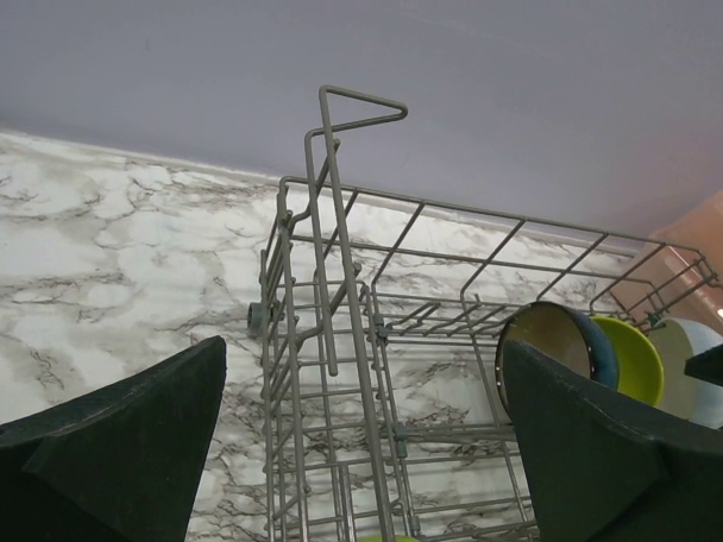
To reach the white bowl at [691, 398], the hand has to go right.
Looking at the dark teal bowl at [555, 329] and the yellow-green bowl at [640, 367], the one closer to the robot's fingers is the dark teal bowl.
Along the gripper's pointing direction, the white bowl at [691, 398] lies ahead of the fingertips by 0.113 m.
